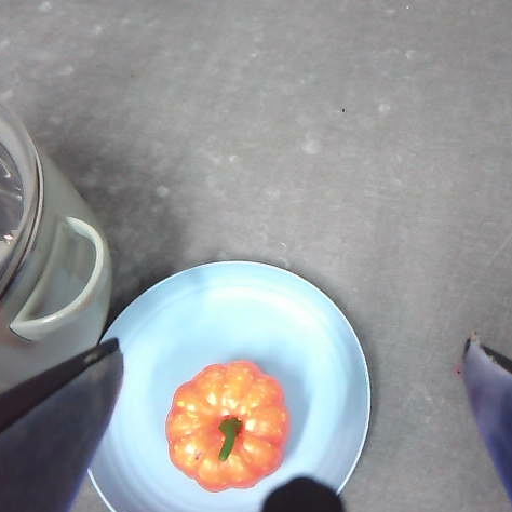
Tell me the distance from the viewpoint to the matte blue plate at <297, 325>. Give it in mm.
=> 380
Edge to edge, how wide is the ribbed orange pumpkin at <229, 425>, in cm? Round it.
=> 7
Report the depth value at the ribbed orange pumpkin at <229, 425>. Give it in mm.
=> 295
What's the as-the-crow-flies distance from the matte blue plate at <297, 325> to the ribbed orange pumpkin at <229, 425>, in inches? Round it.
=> 4
